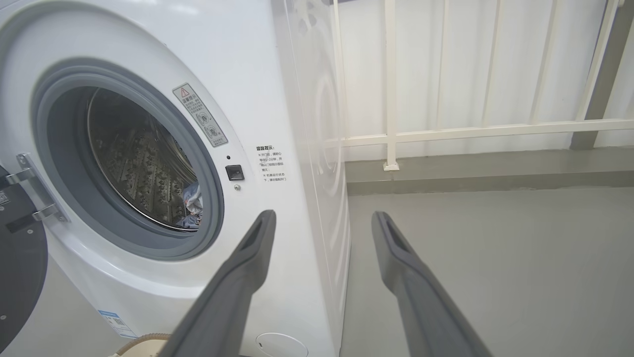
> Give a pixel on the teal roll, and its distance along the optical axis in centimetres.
No teal roll in this image
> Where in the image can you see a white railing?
<446, 132>
